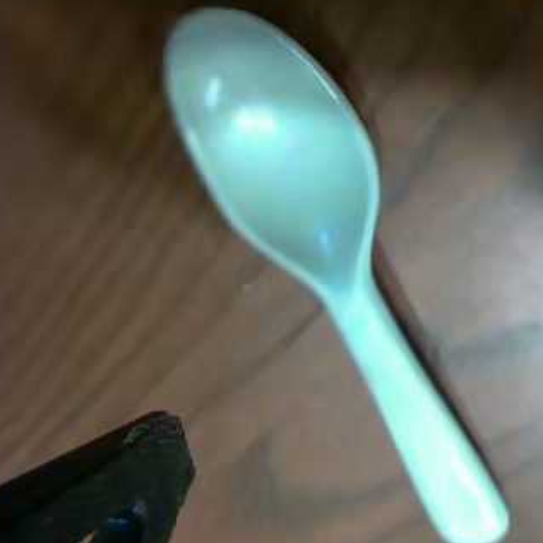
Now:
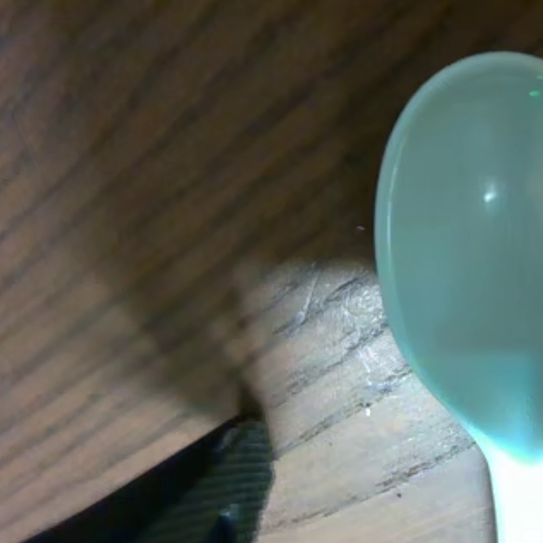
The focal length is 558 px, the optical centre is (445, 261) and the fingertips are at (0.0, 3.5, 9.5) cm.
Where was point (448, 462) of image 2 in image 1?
[318, 319]
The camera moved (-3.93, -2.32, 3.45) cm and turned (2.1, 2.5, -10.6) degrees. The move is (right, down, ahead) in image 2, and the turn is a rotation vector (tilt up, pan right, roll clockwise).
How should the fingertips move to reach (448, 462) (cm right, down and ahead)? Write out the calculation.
In image 1: (318, 319)
Lens distortion: small
Corrected for the turn = (318, 319) rotated by (-2.1, -2.5, 10.6) degrees = (281, 313)
Shift in x = 281 − 448 = -167 px
Pixels from centre = 281 − 445 = -164 px
Depth = (focal length × move right − pixels from centre × move ahead) ÷ shift = (558 × (-3.93) − (-164) × 3.45) ÷ (-167) = (-2192.94 − (-565.8)) ÷ (-167) = -1627.14 ÷ (-167) = 9.7 cm
Right of the camera = (x − centre x) × depth ÷ focal length = (448 − 445) × 9.7 ÷ 558 = 0.1 cm
Down from the camera = (y − centre y) × depth ÷ focal length = (462 − 261) × 9.7 ÷ 558 = 3.5 cm
Offset = (right, down, depth) − fingertips = (0.1, 3.5, 9.7) − (0.0, 3.5, 9.5) = (0.1, 0.0, 0.2) cm
Between the fingers? yes
